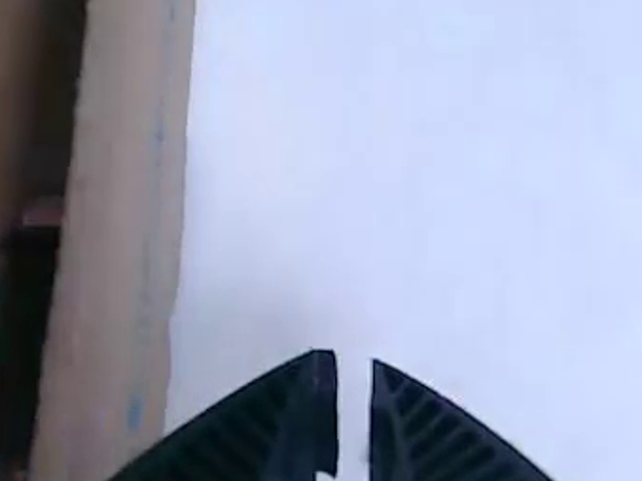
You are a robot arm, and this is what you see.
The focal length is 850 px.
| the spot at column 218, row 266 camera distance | 19.9 centimeters |
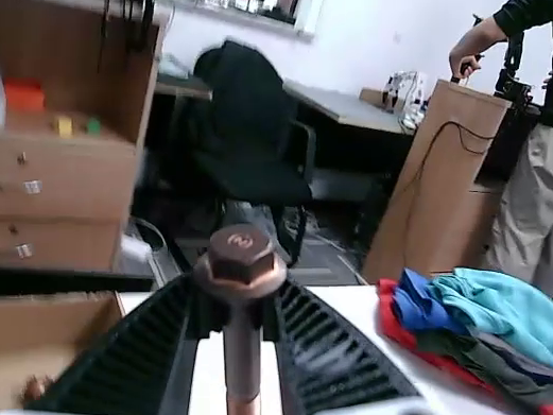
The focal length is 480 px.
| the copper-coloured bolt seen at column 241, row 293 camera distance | 11.8 centimeters |
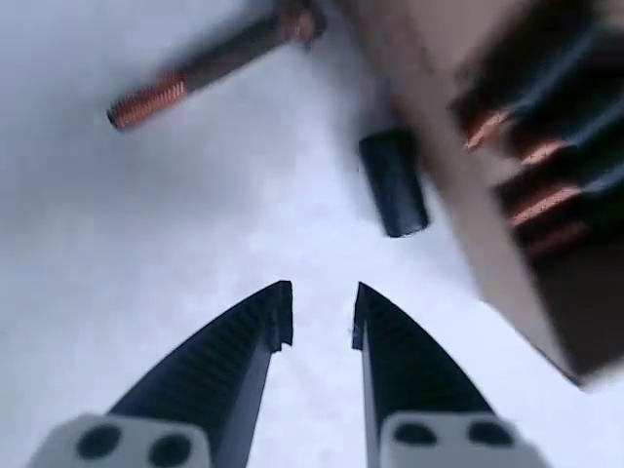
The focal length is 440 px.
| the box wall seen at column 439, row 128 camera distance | 12.7 centimeters |
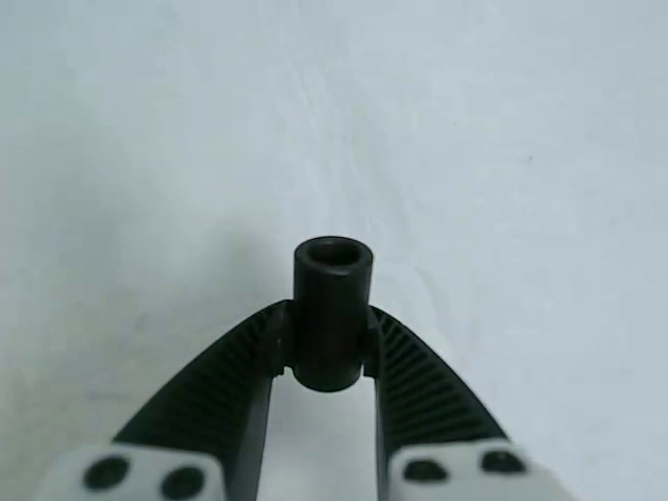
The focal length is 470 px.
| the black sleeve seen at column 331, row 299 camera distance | 12.0 centimeters |
